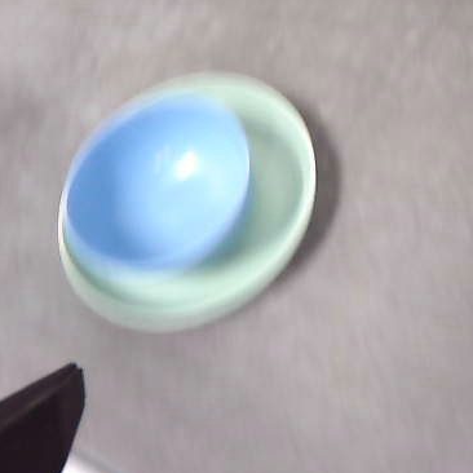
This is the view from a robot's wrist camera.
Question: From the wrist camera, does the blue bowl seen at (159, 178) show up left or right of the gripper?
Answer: left

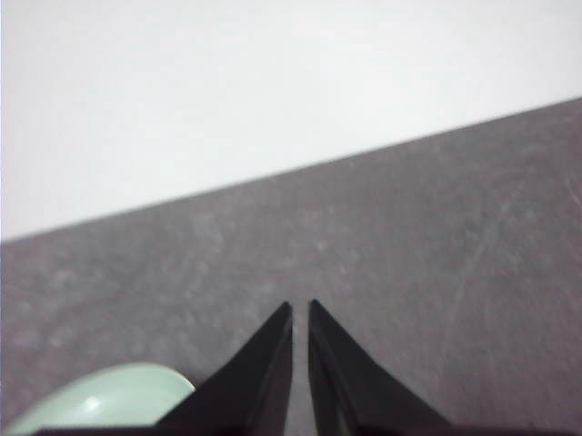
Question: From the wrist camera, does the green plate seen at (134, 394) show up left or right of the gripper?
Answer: left

